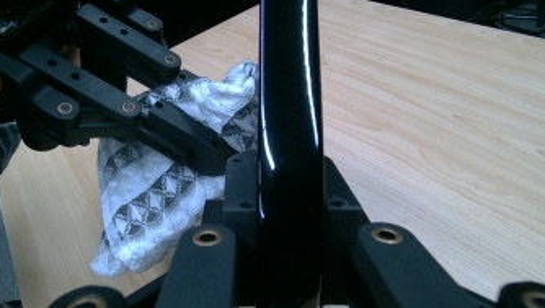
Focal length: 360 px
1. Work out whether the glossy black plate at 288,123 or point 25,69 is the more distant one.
Point 25,69, I'd say.
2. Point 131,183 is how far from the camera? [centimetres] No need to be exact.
16 centimetres or so.
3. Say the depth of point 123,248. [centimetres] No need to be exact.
The camera is 15 centimetres from point 123,248.
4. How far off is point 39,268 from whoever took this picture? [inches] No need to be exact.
12 inches.
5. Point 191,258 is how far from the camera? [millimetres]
Somewhere near 63 millimetres.
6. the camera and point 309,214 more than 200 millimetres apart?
No
